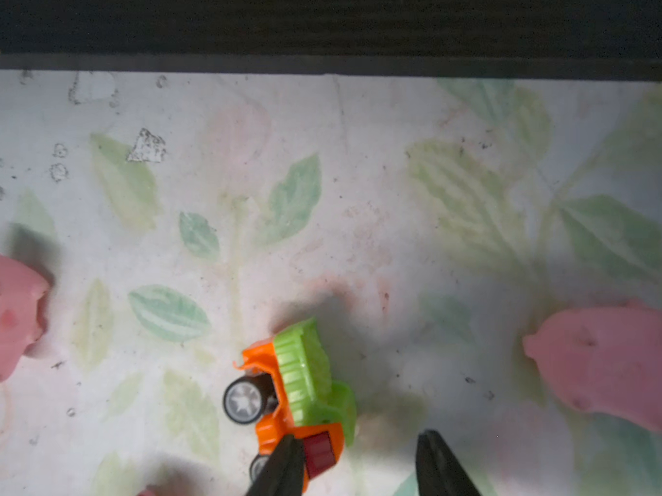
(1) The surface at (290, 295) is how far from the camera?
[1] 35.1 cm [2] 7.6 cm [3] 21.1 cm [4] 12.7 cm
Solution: 4
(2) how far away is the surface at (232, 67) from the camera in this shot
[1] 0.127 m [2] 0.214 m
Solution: 1
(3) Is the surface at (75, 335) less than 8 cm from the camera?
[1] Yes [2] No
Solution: 2
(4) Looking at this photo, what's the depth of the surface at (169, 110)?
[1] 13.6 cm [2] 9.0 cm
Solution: 1
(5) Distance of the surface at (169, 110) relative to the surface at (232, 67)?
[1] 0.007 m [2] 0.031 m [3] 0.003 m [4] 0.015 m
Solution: 2
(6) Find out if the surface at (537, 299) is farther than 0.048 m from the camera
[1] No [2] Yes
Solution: 2
